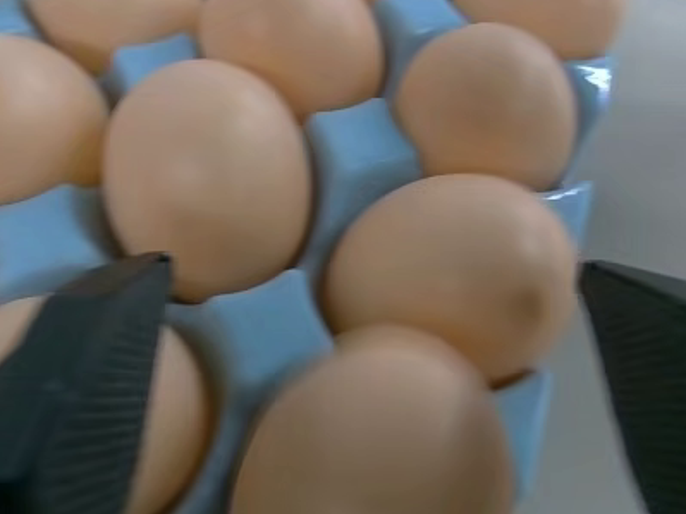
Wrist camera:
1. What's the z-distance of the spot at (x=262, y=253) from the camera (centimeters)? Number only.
12.3
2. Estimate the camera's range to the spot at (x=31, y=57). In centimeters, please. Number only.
12.8
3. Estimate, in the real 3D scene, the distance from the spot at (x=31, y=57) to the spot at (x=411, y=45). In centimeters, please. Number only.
8.0
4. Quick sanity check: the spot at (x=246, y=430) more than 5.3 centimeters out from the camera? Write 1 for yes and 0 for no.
1
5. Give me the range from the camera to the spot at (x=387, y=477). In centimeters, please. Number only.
8.4
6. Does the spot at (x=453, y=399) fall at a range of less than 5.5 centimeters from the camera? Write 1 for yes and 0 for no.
0
